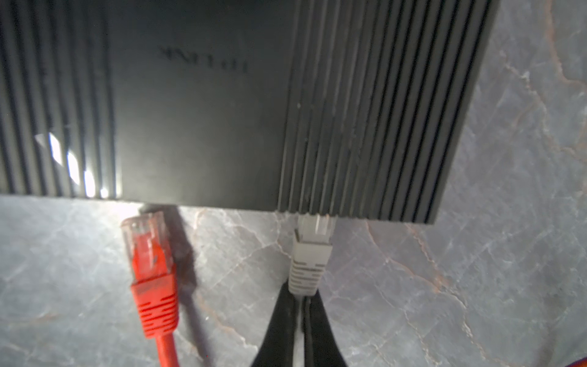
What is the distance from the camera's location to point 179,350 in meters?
0.10

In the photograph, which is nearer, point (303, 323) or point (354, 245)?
point (303, 323)

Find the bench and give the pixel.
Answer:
(508, 254)

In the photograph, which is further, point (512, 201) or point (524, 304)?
point (524, 304)

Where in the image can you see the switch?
(203, 111)

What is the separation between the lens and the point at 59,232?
0.08 m

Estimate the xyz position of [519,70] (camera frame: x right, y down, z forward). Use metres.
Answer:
(0.093, -0.042, 0.086)

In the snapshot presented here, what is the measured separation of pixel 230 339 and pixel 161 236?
0.192 feet

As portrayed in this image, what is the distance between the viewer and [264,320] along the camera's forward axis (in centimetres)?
9.9

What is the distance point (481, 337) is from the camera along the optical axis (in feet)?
0.41

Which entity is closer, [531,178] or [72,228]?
[72,228]

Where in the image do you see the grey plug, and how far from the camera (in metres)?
(309, 254), 0.072 metres

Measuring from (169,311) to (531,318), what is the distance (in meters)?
0.20

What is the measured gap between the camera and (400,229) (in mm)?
97

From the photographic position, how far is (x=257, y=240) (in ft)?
0.29

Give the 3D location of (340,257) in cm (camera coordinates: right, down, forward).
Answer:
(2.1, 3.5, 9.6)

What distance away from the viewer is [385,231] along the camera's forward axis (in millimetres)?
96

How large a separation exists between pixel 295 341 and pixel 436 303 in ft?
0.31

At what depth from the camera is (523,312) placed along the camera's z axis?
12.5 cm

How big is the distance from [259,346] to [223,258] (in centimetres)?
5.0
